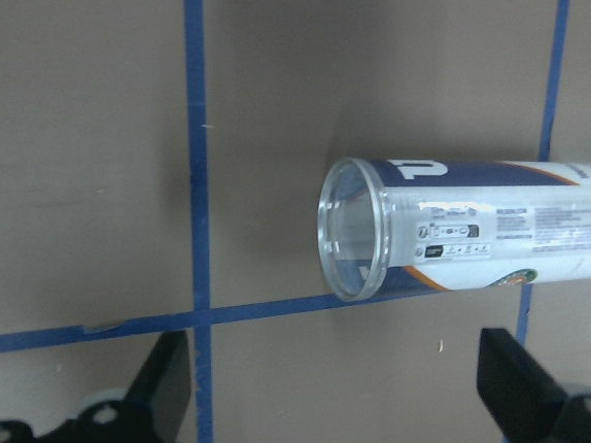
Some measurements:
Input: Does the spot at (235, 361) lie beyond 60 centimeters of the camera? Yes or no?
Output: No
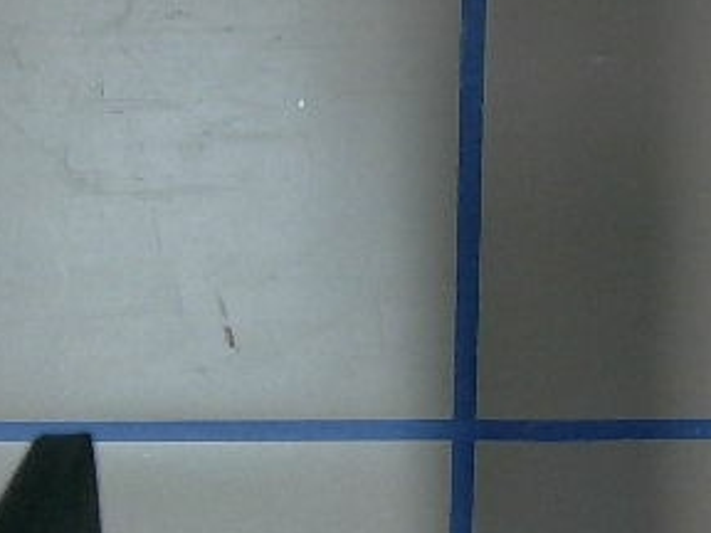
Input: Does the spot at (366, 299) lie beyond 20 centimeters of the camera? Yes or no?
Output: Yes
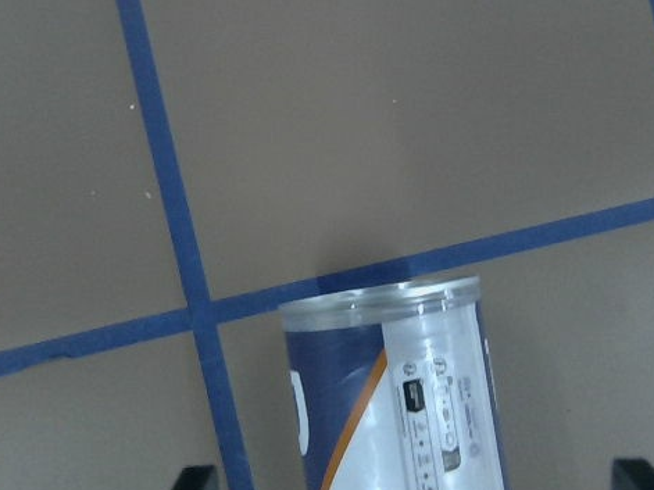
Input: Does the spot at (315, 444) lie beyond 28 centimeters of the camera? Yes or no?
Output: No
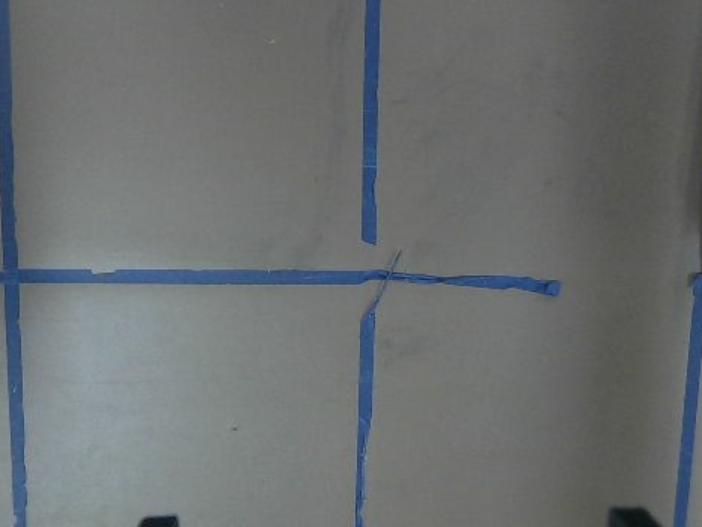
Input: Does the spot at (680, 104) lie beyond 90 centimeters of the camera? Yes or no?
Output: No
